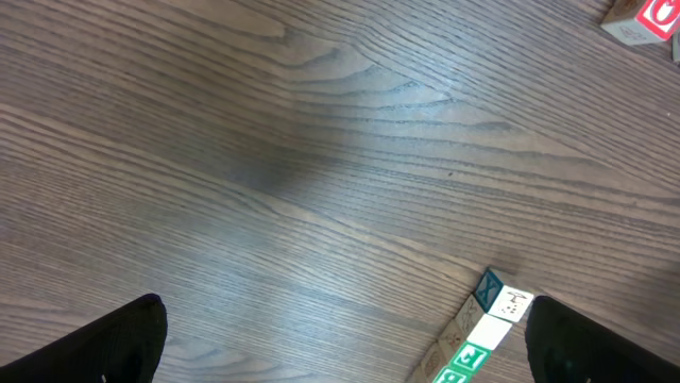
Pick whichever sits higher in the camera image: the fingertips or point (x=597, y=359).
The fingertips are higher in the camera image.
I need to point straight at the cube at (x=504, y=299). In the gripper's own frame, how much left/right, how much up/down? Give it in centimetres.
To line the gripper up with the cube at (x=504, y=299) in its own frame, it should move 13.6 cm to the right and 13.3 cm down.
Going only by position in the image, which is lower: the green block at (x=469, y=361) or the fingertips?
In the image, the green block at (x=469, y=361) appears lower than the fingertips.
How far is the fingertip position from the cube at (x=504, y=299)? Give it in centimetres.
The distance separating the cube at (x=504, y=299) from the fingertips is 24.0 cm.
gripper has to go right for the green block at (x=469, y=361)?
yes
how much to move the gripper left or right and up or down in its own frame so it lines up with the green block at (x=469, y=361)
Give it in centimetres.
To center the green block at (x=469, y=361) on the tool axis, the gripper moves 11.4 cm to the right and 19.5 cm down.
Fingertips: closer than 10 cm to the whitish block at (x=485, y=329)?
no
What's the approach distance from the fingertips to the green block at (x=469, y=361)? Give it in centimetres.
The green block at (x=469, y=361) lies ahead of the gripper tips, along the gripper axis, by 13.7 cm.
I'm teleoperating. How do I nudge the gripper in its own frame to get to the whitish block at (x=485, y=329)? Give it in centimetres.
The fingertips will meet the whitish block at (x=485, y=329) after a gripper-frame move of 12.3 cm to the right, 16.2 cm down and 14.2 cm forward.
